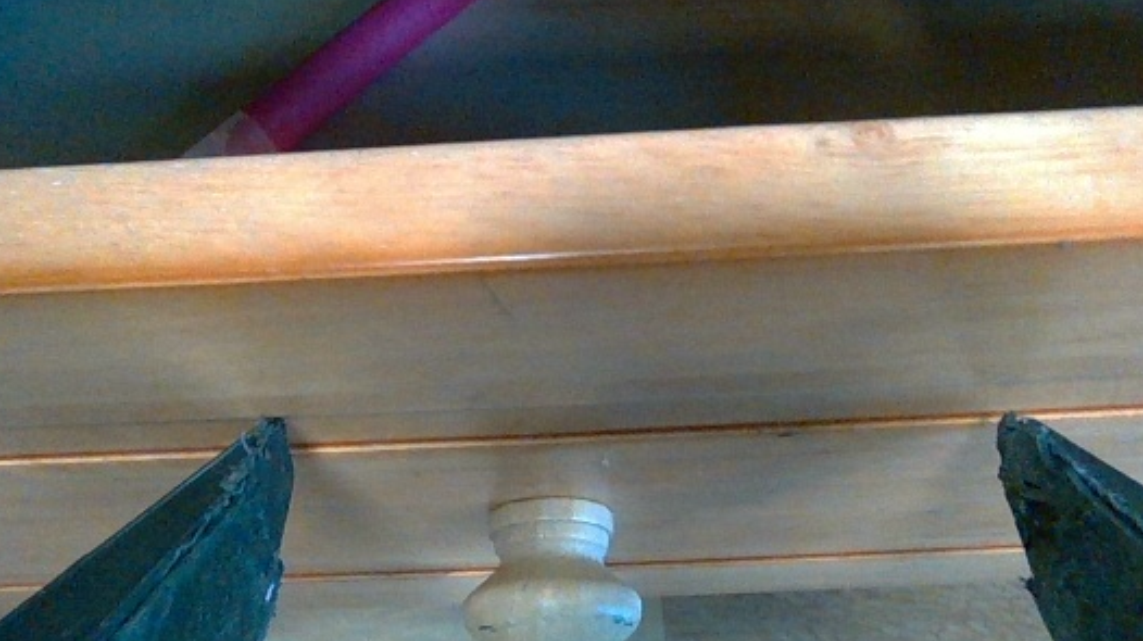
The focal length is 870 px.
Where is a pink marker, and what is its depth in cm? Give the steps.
Position in the image: (379, 35)
Edge pixels: (344, 28), (381, 76)
Size in the image = √((381 - 344)² + (76 - 28)²) = 61 px
Actual size ≈ 1.5 cm
Depth = focal length × actual size / size in the image = 870 × 1.5 / 61 = 21.4 cm
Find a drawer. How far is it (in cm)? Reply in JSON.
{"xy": [563, 203], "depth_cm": 7.0}
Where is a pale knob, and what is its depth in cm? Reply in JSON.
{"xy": [553, 576], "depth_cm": 10.3}
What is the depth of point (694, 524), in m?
0.12
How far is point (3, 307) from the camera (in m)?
0.07
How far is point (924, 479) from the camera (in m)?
0.11
